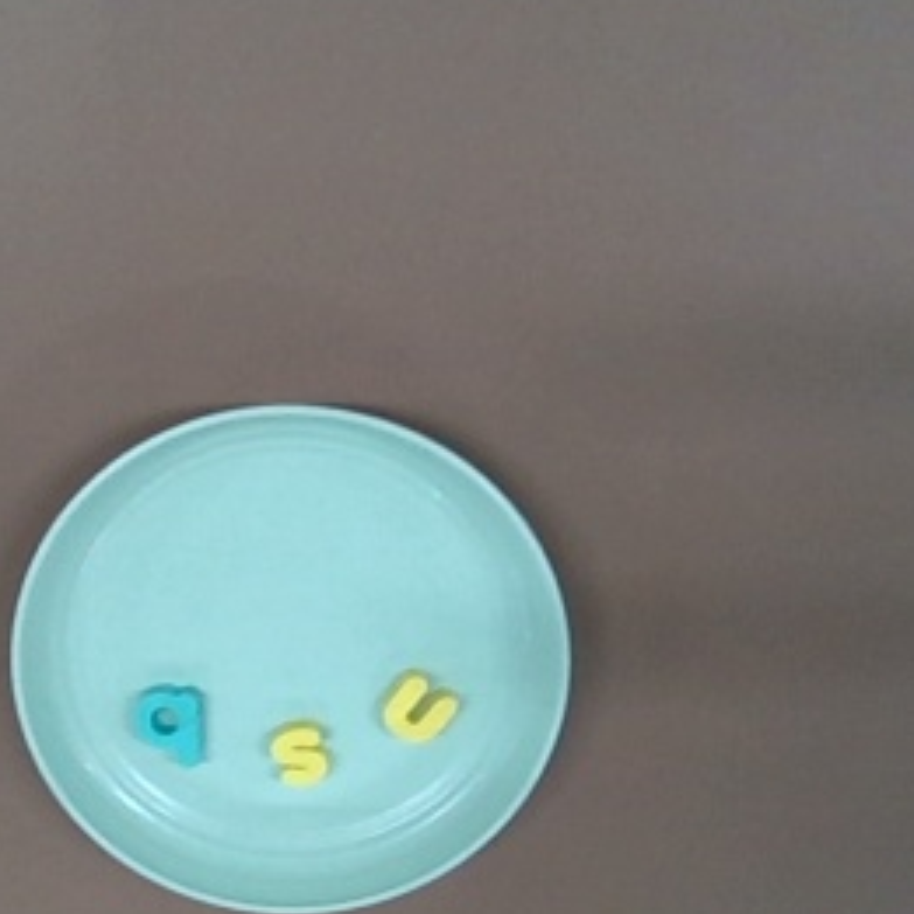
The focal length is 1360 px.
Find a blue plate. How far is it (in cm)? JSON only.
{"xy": [274, 565], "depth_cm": 49.3}
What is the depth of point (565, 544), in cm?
48.7
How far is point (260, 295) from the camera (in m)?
0.46
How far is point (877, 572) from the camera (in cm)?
48.6
